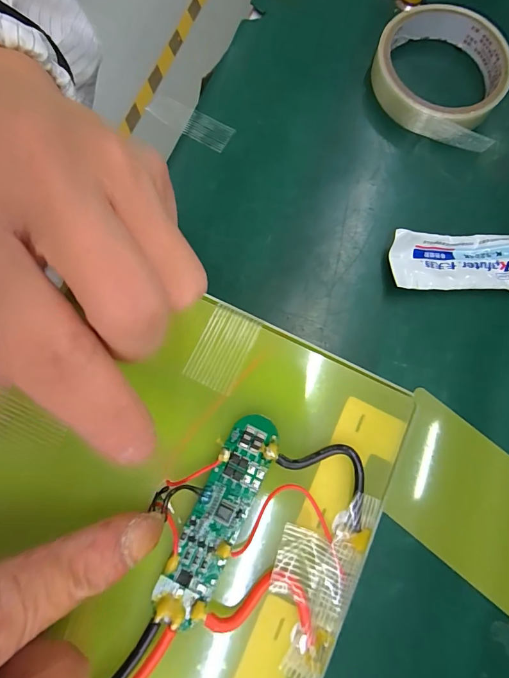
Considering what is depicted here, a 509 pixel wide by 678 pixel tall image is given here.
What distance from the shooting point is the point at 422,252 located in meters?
0.212

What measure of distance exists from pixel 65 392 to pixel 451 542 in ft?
0.679

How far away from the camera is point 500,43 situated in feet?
0.684

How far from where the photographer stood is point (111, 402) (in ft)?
0.338

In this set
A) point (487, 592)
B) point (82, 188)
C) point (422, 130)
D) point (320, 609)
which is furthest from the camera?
point (422, 130)

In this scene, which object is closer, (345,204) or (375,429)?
(375,429)

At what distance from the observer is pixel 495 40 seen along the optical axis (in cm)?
21.0

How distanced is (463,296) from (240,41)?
23.3 cm

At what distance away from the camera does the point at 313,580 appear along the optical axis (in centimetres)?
13.5

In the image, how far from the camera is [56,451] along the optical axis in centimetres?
15.0

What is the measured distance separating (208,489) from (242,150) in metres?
0.203

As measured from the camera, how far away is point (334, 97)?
234mm

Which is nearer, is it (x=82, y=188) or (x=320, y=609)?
(x=82, y=188)

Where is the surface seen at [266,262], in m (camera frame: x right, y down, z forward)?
(0.008, -0.050, 0.224)

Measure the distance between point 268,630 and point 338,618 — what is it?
0.075 ft

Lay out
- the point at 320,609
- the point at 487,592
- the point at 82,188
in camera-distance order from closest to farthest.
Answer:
the point at 82,188 < the point at 320,609 < the point at 487,592

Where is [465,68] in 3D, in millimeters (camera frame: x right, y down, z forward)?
(158, -203, 235)

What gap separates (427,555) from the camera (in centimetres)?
20.4

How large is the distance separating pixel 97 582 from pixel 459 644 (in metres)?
0.185

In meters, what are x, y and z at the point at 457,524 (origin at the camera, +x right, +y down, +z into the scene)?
(0.110, 0.097, 0.204)

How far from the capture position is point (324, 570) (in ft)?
0.442

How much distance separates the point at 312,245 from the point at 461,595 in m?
0.204
